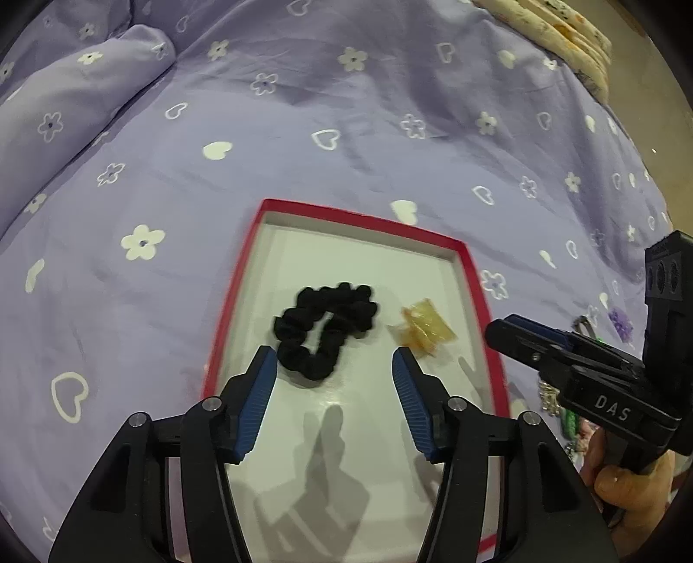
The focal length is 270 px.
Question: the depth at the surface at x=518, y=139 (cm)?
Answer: 34.4

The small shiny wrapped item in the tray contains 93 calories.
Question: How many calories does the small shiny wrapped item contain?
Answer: The small shiny wrapped item contains 93 calories.

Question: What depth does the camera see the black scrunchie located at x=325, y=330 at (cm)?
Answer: 18.5

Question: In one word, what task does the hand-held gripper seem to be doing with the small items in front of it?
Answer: Sorting

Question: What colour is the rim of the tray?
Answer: The rim of the tray is red.

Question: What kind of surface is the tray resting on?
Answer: The tray is resting on a cloth printed with flowers and hearts.

